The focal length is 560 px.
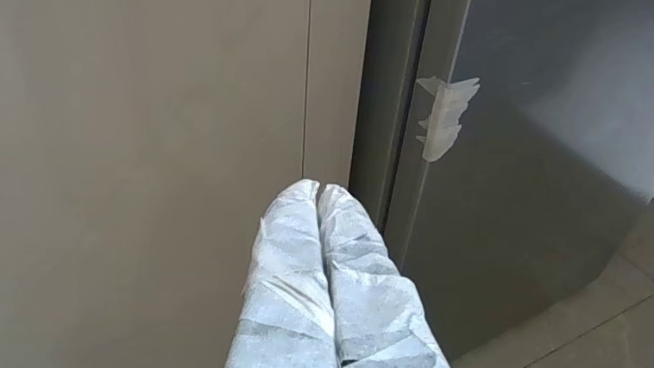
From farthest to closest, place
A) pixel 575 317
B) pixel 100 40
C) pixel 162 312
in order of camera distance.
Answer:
1. pixel 575 317
2. pixel 162 312
3. pixel 100 40

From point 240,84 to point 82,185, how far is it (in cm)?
17.4

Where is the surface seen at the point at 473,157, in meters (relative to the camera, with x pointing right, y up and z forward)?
(0.167, 0.030, 0.681)

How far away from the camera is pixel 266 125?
587 mm

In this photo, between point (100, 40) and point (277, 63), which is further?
point (277, 63)

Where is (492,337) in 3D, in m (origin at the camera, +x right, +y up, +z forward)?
(0.343, -0.323, 1.200)

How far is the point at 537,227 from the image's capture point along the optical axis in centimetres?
92.2

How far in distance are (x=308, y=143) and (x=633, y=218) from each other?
0.82 meters

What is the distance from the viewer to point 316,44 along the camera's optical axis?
0.56m

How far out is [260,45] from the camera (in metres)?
0.52

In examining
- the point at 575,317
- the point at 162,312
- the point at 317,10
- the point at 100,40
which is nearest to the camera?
the point at 100,40

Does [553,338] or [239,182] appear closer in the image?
[239,182]

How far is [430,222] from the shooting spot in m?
0.72

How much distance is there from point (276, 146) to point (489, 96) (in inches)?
8.96

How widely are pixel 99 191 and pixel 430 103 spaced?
13.36 inches

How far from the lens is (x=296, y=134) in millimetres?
620

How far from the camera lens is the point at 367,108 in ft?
2.23

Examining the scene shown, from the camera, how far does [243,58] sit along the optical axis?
520 millimetres

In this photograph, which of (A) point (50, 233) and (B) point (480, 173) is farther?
(B) point (480, 173)

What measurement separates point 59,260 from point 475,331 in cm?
82.7

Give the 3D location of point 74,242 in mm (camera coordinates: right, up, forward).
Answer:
(-249, -57, 532)

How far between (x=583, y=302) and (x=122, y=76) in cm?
118.7

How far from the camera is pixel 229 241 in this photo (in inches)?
26.25
